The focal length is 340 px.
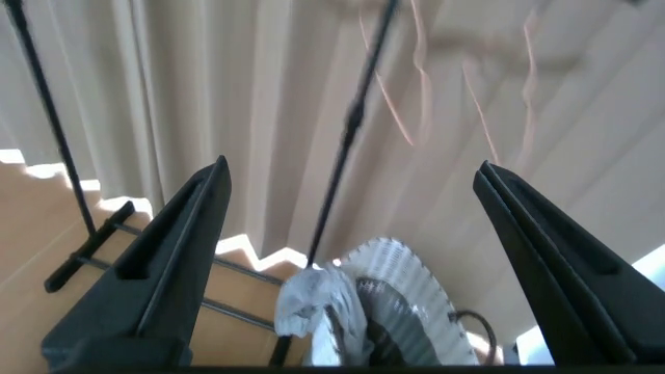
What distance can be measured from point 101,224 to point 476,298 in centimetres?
136.2

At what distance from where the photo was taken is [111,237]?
44.94 inches

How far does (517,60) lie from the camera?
675 millimetres

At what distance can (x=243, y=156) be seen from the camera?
0.957 metres

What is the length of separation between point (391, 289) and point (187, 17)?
0.837m

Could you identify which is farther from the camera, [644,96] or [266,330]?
[266,330]

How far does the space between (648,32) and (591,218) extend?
0.474 meters

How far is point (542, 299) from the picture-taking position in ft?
0.431

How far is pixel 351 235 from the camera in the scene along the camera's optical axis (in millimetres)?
1137

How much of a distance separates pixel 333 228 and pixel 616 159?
774 millimetres

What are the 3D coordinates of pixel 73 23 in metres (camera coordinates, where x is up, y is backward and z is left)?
(0.375, -0.749, 0.583)

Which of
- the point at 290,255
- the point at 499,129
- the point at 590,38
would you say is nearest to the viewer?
the point at 590,38

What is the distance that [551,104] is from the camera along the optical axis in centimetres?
71.3

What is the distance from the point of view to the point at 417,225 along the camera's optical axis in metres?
1.044

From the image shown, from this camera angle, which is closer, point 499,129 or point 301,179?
point 499,129

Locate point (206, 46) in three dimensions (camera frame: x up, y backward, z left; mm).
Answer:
(329, -770, 288)

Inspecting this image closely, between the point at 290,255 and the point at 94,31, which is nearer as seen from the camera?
the point at 94,31

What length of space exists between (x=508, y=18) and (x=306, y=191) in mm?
668

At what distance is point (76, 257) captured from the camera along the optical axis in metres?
1.044

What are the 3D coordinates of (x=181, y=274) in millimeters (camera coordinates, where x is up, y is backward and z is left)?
(-33, -129, 57)

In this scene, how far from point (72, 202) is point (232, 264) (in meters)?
0.627

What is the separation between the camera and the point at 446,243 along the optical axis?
3.499ft

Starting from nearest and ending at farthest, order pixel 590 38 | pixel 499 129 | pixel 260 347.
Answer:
pixel 590 38
pixel 499 129
pixel 260 347
